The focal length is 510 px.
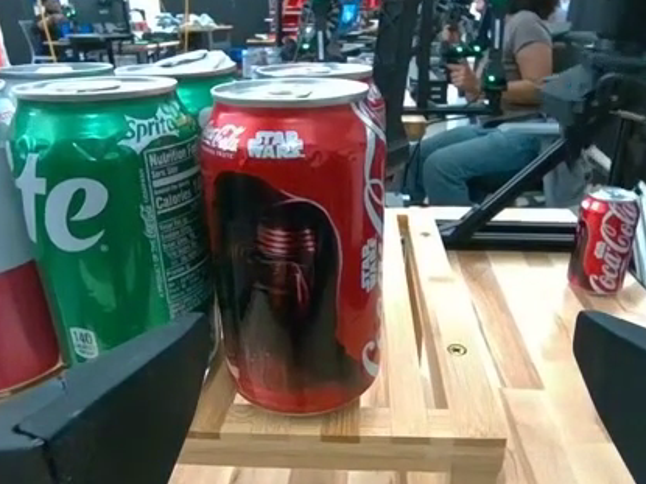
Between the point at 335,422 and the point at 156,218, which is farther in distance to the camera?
the point at 335,422

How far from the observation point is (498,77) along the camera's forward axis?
1815 mm

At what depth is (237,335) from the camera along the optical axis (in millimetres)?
184

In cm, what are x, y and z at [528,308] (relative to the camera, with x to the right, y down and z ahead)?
(24.4, 7.9, 58.4)

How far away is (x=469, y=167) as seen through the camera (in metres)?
1.75

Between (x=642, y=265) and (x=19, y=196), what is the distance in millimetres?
692

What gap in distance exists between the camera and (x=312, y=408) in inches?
7.49

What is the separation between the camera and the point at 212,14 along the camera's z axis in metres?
5.38

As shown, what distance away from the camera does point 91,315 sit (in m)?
0.18

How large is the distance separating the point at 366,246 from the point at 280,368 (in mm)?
54

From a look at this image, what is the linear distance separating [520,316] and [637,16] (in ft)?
1.07

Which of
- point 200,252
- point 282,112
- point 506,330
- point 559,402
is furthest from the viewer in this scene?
point 506,330

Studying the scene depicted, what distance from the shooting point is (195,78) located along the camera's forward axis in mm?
221

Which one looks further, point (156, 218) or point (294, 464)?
point (294, 464)

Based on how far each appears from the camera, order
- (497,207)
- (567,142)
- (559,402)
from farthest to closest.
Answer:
(497,207)
(567,142)
(559,402)

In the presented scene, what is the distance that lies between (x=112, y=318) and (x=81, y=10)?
589.6 cm

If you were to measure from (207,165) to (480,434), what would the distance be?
0.460ft

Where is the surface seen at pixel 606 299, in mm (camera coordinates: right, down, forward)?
(350, 71, 600)

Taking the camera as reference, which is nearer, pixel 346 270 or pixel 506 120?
pixel 346 270

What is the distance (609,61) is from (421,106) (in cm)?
155.9

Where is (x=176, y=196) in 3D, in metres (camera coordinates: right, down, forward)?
(-0.051, -0.016, 0.179)

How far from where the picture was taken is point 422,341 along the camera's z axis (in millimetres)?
254

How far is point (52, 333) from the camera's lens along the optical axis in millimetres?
215
